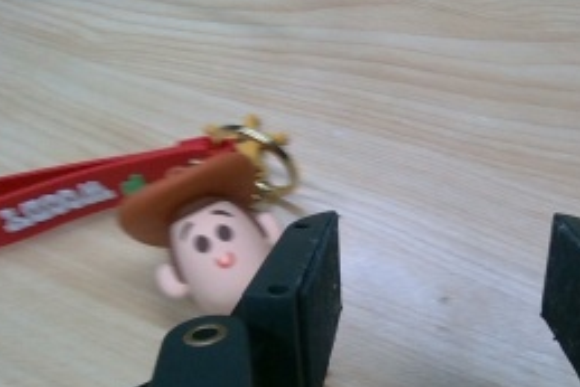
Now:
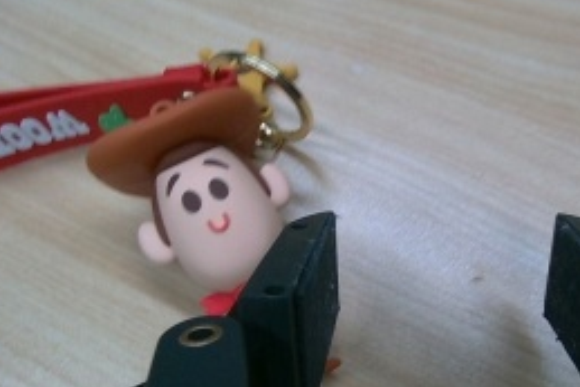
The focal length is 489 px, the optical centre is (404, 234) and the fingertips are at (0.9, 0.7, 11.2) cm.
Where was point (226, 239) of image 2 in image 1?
[232, 273]
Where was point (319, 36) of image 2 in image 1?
[304, 108]
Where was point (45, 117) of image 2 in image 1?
[77, 187]
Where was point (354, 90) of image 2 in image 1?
[335, 150]
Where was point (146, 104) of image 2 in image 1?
[162, 170]
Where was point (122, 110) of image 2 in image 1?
[142, 177]
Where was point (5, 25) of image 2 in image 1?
[41, 116]
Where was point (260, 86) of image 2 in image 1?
[256, 151]
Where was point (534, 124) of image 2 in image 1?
[488, 168]
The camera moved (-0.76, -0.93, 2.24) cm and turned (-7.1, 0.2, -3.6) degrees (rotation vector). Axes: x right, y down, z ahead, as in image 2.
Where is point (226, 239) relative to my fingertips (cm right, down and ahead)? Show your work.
In image 1: (232, 273)
Lens distortion: small
With the camera's turn undone = (232, 273) rotated by (7.1, -0.2, 3.6) degrees = (230, 201)
Parallax in y = 201 − 239 = -38 px
Pixels from centre = 201 − 234 = -33 px
Depth = (focal length × move down − pixels from centre × move ahead) / parallax = (489 × (-0.93) − (-33) × 2.24) / (-38) = (-454.77 − (-73.92)) / (-38) = -380.85 / (-38) = 10.0 cm
Right of the camera = (x − centre x) × depth / focal length = (226 − 404) × 10.0 / 489 = -3.6 cm
Down from the camera = (y − centre y) × depth / focal length = (239 − 234) × 10.0 / 489 = 0.1 cm
From the fingertips = (right, down, depth) − fingertips = (-3.6, 0.1, 10.0) − (0.9, 0.7, 11.2) = (-4.5, -0.6, -1.2) cm
Between the fingers? maybe
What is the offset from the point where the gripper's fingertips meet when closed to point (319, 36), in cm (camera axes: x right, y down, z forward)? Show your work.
In image 1: (304, 108)
Lens distortion: small, but the point shifts too little to triangulate reliably
Depth by eye ≈ 16.0 cm
Right of the camera = (x − centre x) × depth / focal length = (319 − 404) × 16.0 / 489 = -2.8 cm
Down from the camera = (y − centre y) × depth / focal length = (36 − 234) × 16.0 / 489 = -6.5 cm
From the fingertips = (right, down, depth) − fingertips = (-2.8, -6.5, 16.0) − (0.9, 0.7, 11.2) = (-3.7, -7.2, 4.8) cm
Between the fingers? no
